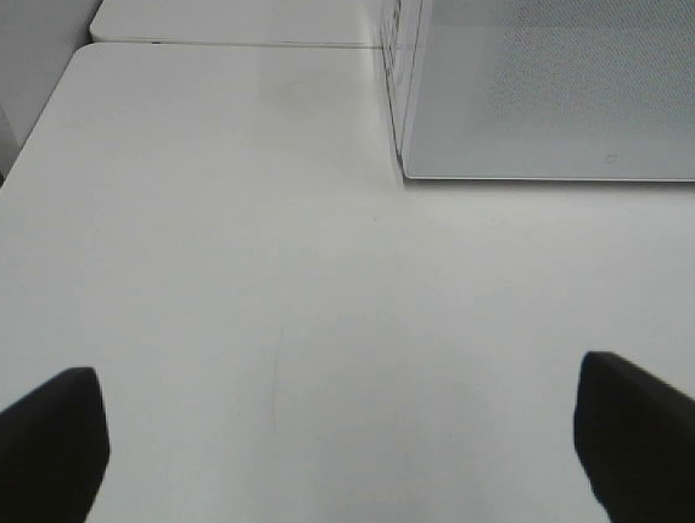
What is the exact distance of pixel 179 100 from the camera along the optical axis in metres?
0.61

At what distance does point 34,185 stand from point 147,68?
200 mm

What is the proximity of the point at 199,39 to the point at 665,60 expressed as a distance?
0.49 meters

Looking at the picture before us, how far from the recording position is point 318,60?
674mm

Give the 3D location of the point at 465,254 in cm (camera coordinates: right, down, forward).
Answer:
(9.6, -0.6, 49.1)

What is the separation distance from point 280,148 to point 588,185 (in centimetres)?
28.6

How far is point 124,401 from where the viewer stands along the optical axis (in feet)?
1.28

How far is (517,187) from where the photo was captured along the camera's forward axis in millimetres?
546

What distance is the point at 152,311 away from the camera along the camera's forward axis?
437 millimetres

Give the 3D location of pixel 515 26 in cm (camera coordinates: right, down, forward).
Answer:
(11.7, -16.4, 42.0)

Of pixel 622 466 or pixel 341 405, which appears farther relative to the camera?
pixel 341 405

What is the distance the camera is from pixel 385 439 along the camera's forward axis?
382mm

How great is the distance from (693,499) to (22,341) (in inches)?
16.81

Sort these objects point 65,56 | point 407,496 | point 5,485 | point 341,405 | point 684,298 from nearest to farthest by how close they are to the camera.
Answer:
point 5,485 < point 407,496 < point 341,405 < point 684,298 < point 65,56

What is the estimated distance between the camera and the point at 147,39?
686 millimetres

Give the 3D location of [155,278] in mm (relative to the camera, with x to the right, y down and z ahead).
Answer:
(-147, 13, 458)

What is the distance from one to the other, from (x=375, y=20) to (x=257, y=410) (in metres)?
0.54

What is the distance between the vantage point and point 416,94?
0.46 meters

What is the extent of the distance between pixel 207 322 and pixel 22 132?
28.7 cm

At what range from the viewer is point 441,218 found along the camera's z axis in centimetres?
51.5

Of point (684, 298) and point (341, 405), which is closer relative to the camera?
point (341, 405)

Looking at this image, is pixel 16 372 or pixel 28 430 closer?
pixel 28 430

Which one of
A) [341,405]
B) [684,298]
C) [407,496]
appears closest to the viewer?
[407,496]
